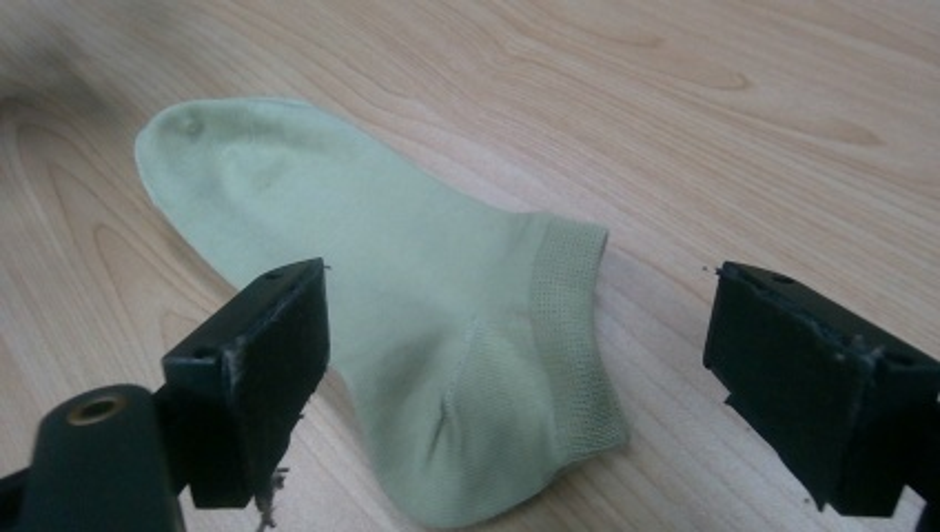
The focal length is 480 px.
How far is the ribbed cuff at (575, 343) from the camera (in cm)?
13.9
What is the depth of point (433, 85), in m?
0.216
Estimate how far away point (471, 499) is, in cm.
12.9
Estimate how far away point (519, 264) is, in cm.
15.0
